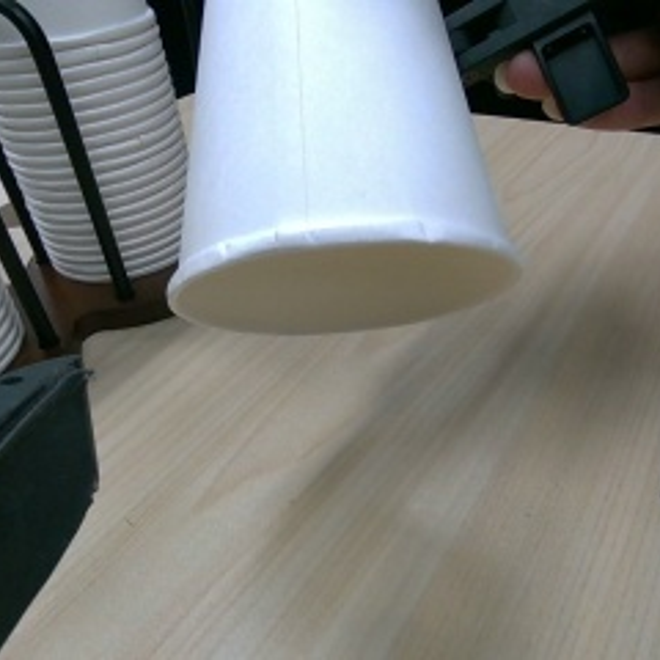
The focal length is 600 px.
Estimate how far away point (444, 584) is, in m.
0.15
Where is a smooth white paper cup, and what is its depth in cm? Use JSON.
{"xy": [347, 235], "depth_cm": 10.4}
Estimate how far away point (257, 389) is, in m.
0.22
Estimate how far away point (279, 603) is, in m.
0.15
